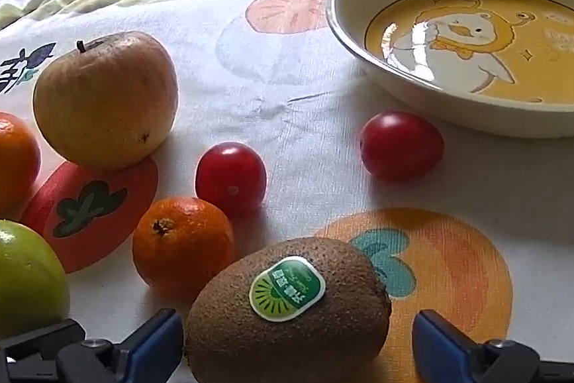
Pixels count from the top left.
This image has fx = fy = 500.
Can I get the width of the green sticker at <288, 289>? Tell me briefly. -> 2.0 centimetres or so.
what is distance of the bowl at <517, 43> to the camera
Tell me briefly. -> Around 25.9 centimetres.
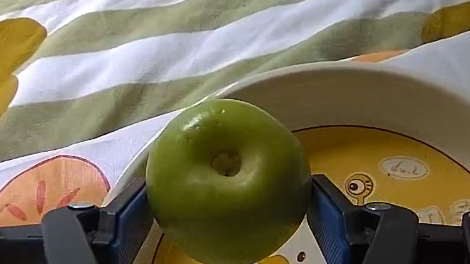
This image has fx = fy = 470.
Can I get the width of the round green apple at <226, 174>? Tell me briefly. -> 4.7 centimetres or so.
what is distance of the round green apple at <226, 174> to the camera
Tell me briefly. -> Around 12.9 centimetres.
